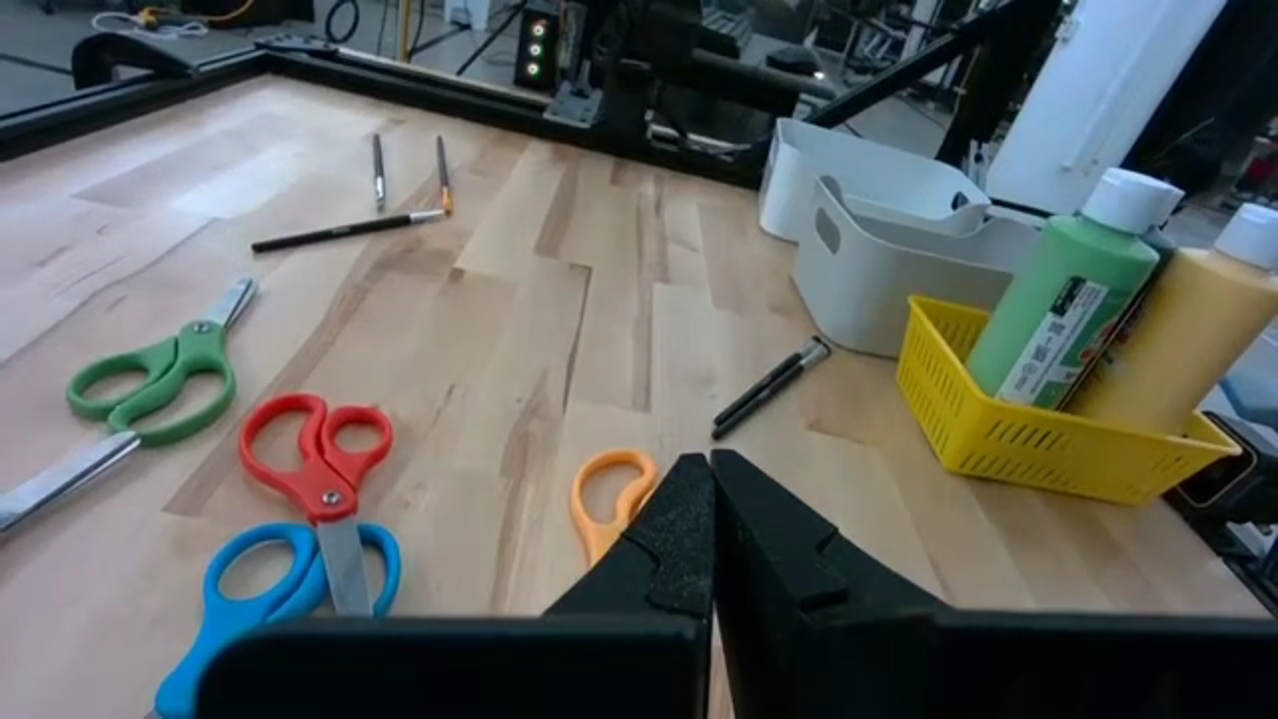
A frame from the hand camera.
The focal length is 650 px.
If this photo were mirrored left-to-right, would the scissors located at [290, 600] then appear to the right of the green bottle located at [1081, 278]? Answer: yes
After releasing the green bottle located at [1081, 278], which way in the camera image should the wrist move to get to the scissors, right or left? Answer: left
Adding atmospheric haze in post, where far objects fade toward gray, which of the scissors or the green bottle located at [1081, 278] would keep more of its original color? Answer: the scissors
